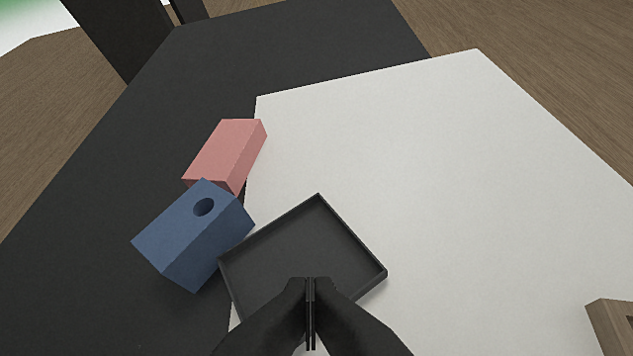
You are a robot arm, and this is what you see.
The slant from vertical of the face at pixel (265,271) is 90 degrees.
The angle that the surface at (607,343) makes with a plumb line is 0 degrees.
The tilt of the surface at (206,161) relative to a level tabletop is 0 degrees.
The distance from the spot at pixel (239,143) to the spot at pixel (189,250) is 12.2 centimetres.
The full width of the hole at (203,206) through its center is 1.7 centimetres.
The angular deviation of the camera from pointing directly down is 42 degrees.
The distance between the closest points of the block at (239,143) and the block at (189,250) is 0.9 centimetres.
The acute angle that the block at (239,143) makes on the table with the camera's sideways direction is 77 degrees.
